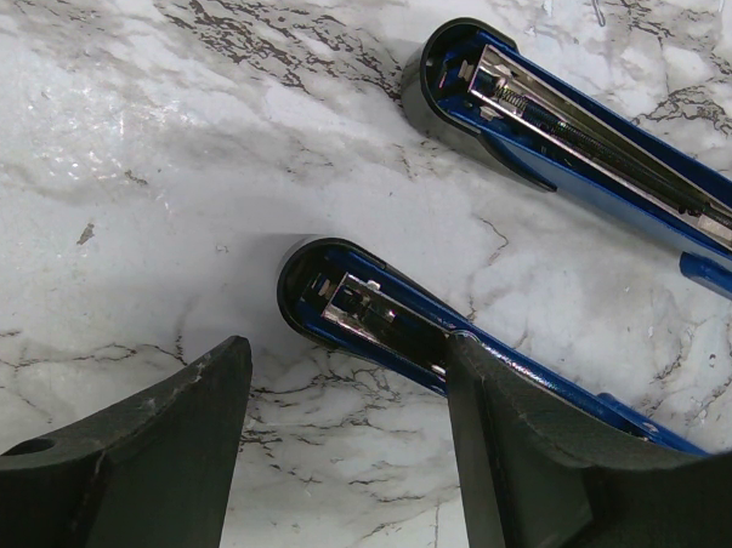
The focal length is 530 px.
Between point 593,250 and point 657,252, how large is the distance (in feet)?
0.102

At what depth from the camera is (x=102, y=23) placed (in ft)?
0.431

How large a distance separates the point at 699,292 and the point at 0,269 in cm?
24.3

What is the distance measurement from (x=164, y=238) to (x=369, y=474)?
10.3 cm

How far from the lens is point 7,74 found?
0.418 feet

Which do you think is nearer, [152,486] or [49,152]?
[152,486]

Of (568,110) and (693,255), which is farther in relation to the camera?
(693,255)

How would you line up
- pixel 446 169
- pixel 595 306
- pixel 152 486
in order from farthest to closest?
pixel 595 306
pixel 446 169
pixel 152 486

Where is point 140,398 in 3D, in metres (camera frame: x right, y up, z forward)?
(-0.042, -0.023, 0.098)

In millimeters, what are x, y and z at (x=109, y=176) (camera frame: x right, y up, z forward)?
(-67, 25, 138)

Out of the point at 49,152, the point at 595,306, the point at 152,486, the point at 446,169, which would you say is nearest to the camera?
the point at 152,486

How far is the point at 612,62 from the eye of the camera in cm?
17.8

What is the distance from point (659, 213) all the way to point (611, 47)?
0.060 m

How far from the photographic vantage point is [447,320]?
6.27 inches

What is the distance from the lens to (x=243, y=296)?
15.5 cm

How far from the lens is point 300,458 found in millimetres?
170

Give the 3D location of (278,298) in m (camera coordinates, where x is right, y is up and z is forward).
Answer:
(-0.025, -0.007, 0.149)

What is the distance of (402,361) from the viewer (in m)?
0.149

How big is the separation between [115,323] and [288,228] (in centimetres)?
5.4

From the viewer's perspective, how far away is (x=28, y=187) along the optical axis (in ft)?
0.436

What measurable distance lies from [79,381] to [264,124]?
0.288ft

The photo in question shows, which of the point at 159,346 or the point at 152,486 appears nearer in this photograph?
the point at 152,486

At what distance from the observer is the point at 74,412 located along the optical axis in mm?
146
